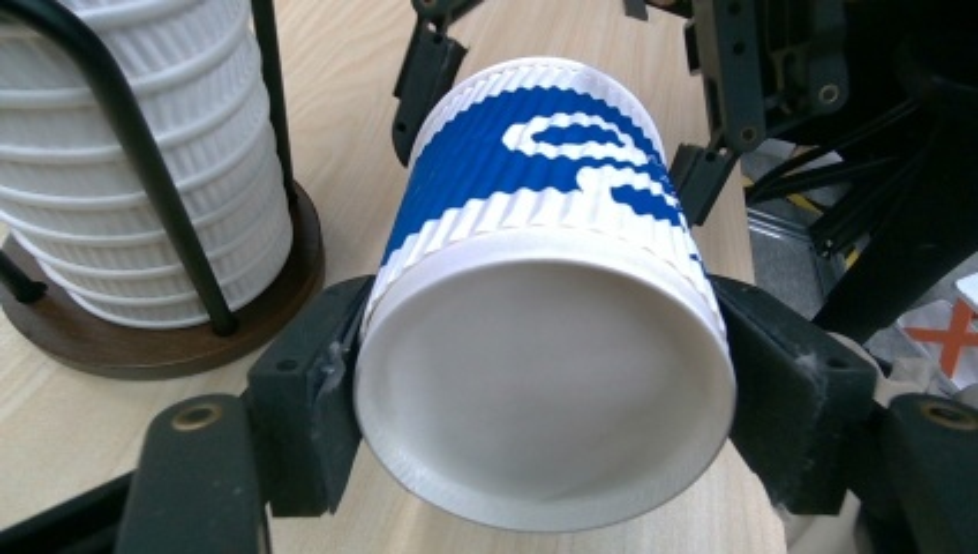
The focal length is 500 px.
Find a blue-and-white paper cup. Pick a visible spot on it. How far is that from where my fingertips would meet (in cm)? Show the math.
Where the fingertips would meet: pixel (532, 310), depth ≈ 11.4 cm
Blue-and-white paper cup: pixel (545, 375), depth ≈ 7.3 cm
Ahead = object depth - fingertip depth = 7.3 - 11.4 = -4.1 cm
Right of the fingertips ≈ -0.1 cm
Down from the fingertips ≈ 0.7 cm
Straight-line distance = √(ahead² + right² + down²) = √((-4.1)² + (-0.1)² + 0.7²) = 4.2 cm
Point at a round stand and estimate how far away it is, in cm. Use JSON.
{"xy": [107, 349], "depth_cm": 16.4}
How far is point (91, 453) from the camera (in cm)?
15.4
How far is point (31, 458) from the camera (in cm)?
15.1
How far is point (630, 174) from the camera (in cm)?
7.9
